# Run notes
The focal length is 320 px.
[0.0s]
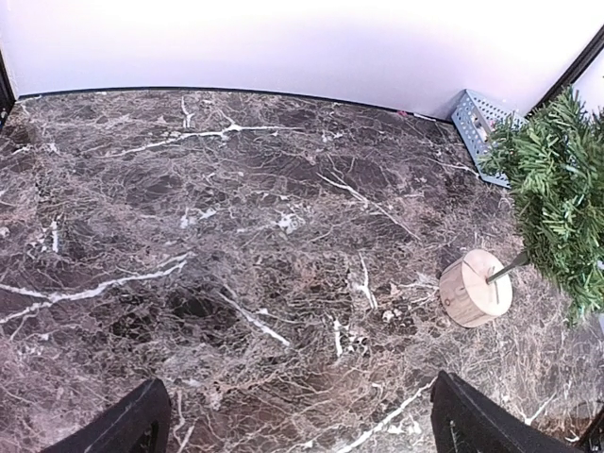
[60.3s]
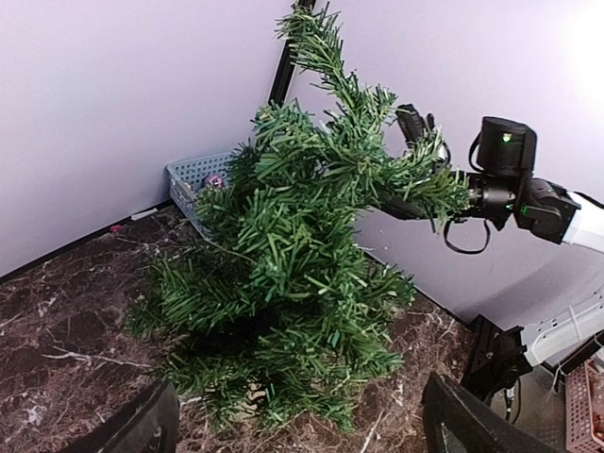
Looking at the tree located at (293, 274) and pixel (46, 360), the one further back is pixel (46, 360).
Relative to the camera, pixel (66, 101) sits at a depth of 38.7 cm.
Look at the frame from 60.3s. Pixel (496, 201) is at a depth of 32.0 cm.
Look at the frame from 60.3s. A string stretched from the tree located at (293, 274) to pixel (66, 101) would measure 46.2 cm.
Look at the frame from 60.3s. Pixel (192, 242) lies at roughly 61.8 cm from the camera.
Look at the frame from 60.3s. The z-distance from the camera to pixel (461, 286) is 70.5 cm.
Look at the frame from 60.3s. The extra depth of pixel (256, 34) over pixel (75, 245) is 8.7 cm.
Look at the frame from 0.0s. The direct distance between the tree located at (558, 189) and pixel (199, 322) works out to 33.1 cm.
